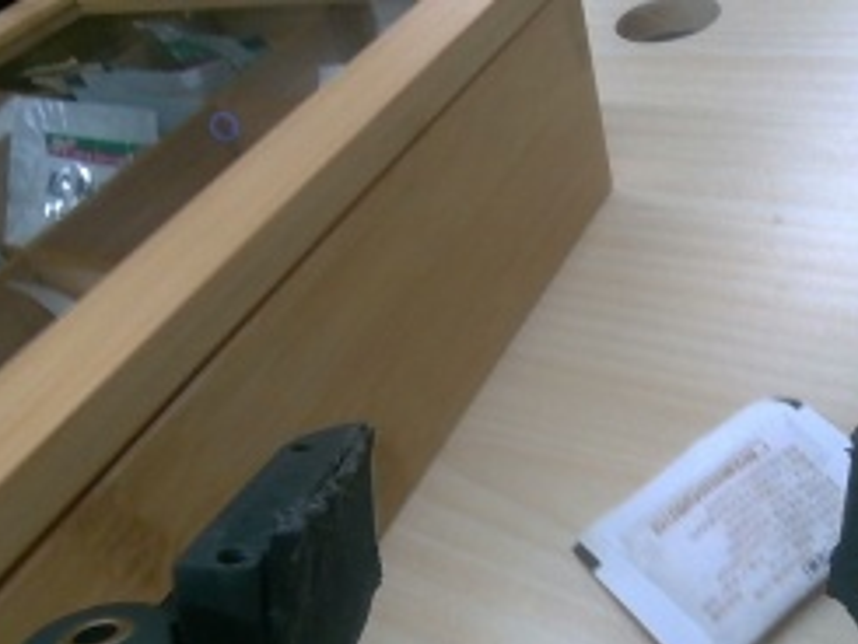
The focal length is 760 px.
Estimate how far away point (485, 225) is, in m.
0.211
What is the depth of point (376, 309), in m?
0.178
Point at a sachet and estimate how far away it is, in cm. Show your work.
Position in the image: (726, 526)
Edges: (674, 462), (808, 595)
Size in the image = √((808 − 674)² + (595 − 462)²) = 189 px
Physical size ≈ 4.5 cm
Distance from the camera = focal length × physical size / size in the image = 760 × 4.5 / 189 = 18.1 cm
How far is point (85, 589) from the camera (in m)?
0.128
